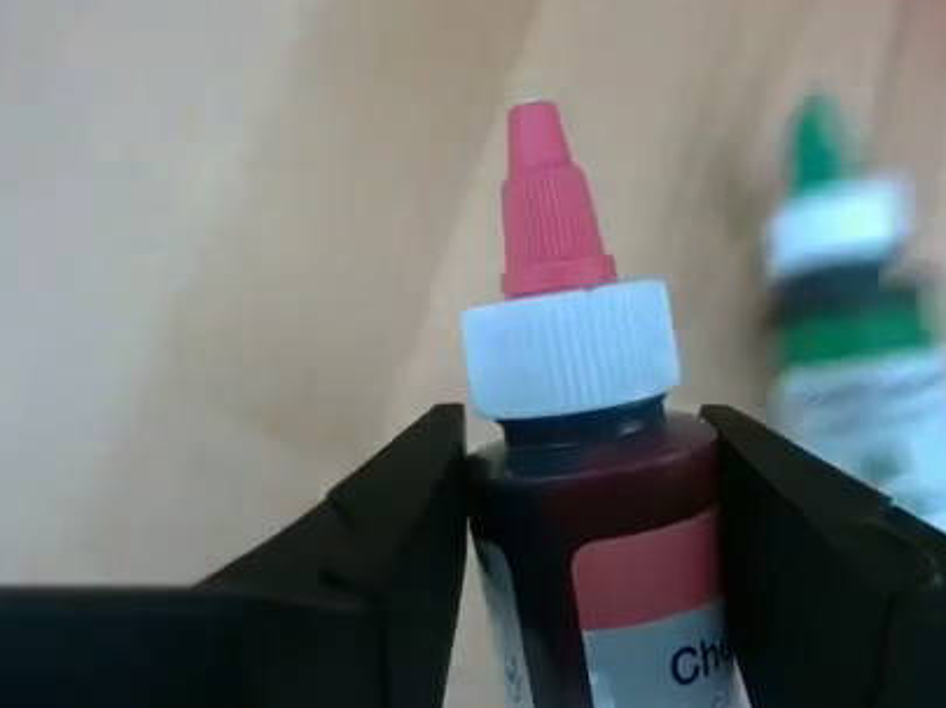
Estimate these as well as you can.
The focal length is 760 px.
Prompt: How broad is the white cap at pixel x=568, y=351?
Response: 0.013 metres

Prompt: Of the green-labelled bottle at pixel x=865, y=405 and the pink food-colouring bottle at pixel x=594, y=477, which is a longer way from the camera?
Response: The green-labelled bottle

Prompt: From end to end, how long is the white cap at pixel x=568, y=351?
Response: 0.024 metres

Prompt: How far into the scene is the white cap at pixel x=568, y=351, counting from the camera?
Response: 0.083 metres

